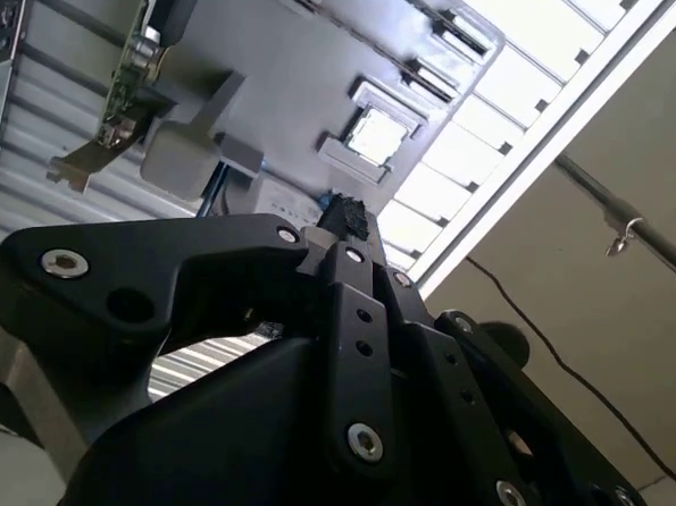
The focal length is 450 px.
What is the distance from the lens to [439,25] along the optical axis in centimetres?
28.3

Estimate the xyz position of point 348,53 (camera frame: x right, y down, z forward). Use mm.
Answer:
(7, -136, 303)

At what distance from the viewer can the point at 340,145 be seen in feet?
1.09

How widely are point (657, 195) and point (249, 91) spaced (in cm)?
140.9

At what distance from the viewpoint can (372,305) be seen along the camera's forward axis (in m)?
0.10

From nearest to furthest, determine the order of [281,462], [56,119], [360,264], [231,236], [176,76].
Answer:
[281,462] → [231,236] → [360,264] → [176,76] → [56,119]

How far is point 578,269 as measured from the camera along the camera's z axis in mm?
1453

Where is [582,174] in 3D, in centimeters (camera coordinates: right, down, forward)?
(32.2, -10.4, 58.9)

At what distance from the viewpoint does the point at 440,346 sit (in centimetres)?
9.5

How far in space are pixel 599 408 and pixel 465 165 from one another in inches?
76.81

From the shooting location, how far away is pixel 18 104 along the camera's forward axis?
0.32 meters

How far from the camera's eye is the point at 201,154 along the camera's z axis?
7.91 inches

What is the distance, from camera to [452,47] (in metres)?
0.30

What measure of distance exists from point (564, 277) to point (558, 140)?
4.157 feet

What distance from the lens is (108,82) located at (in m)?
0.32

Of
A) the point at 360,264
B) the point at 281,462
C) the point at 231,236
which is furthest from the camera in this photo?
the point at 360,264

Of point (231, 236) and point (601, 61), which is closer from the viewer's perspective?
point (231, 236)

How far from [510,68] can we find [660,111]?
1.14m

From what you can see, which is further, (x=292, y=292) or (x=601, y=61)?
(x=601, y=61)

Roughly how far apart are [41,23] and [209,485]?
352 mm

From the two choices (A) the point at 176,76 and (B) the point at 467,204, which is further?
(B) the point at 467,204

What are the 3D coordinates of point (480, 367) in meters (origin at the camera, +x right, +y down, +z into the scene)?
(0.033, 0.027, 0.105)

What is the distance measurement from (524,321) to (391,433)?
1651 millimetres
